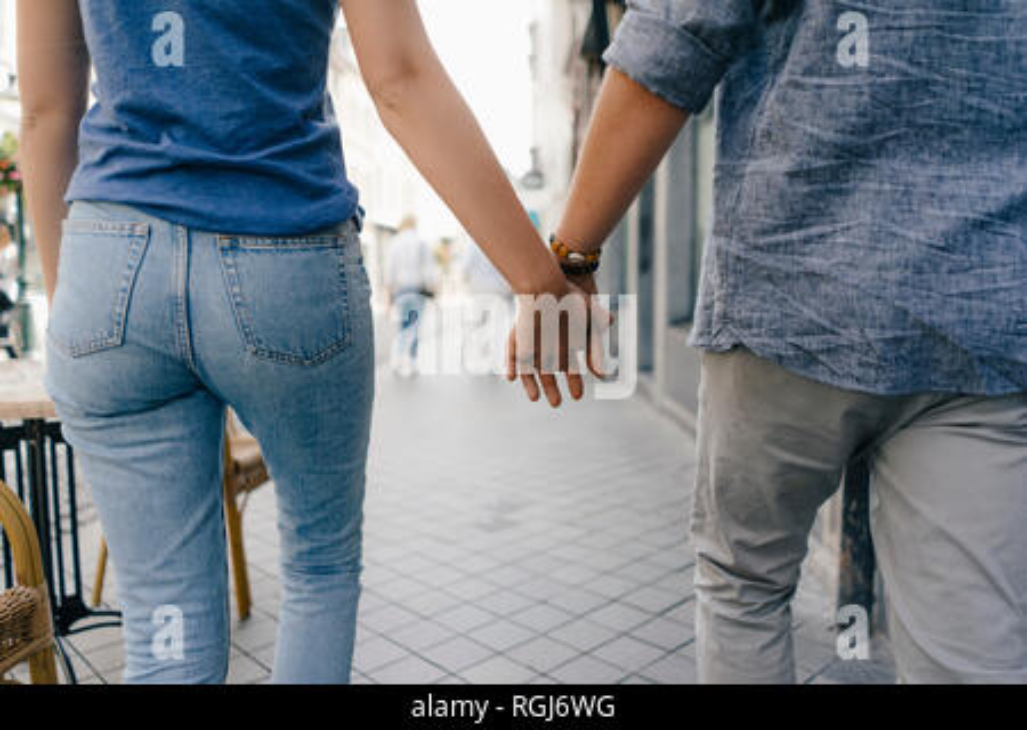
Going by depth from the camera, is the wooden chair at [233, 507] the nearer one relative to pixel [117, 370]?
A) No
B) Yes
A
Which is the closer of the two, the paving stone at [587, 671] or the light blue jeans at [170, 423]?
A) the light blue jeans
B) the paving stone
A
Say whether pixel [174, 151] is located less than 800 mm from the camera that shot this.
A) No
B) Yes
A
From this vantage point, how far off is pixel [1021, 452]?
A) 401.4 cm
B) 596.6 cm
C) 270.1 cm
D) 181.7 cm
D
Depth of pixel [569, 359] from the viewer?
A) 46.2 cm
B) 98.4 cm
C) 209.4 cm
C
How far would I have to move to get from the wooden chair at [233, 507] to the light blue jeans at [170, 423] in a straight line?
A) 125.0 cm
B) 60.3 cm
A
